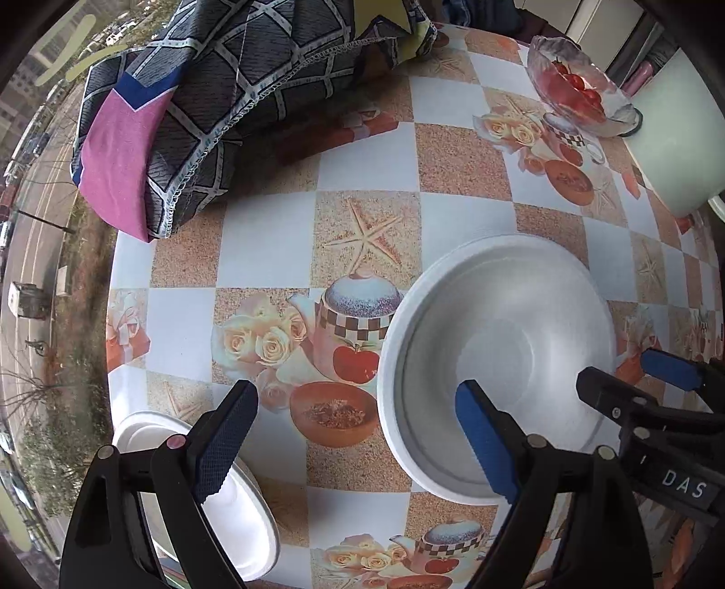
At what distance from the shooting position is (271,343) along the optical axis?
17.3cm

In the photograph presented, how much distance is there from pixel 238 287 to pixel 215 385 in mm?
70

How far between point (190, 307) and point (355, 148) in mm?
163

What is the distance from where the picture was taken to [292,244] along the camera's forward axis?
0.575 ft

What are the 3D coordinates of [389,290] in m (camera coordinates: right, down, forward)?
(0.019, -0.011, 0.170)

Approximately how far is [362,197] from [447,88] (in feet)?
0.46

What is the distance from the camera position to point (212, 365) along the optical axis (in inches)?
6.79

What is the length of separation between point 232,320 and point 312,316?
55 mm

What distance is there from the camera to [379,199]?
6.86 inches

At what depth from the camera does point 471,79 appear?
0.588ft

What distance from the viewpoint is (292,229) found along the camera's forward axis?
17.6 cm

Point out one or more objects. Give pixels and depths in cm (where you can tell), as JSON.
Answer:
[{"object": "pale green pot", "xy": [670, 135]}, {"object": "small white bowl", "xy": [236, 512]}, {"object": "round table", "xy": [271, 239], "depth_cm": 17.6}, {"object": "large white bowl", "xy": [498, 357], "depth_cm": 15.7}]

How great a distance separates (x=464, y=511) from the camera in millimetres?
159

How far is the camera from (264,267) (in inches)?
6.88

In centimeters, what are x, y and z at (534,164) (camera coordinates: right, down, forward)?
(14.2, -11.5, 17.1)
